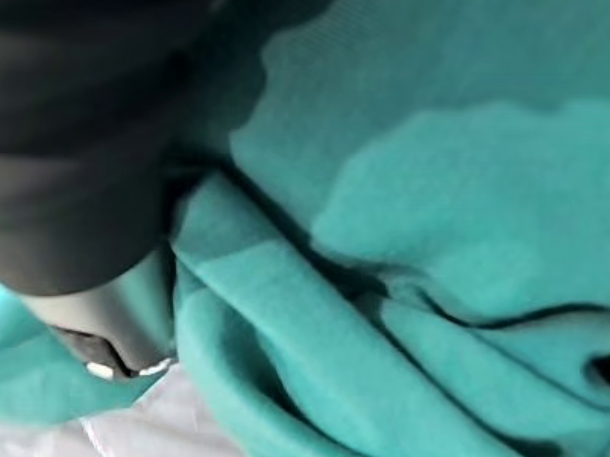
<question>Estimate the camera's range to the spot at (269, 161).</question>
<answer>8.0 centimeters, roughly.</answer>
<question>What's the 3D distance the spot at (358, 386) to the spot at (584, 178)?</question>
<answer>Estimated: 5.1 centimeters.</answer>
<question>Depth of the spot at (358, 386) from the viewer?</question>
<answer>That's 7.6 centimeters.</answer>
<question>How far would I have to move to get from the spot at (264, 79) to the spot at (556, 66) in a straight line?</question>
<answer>Somewhere around 5.3 centimeters.</answer>
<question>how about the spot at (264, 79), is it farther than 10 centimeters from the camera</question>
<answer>nope</answer>
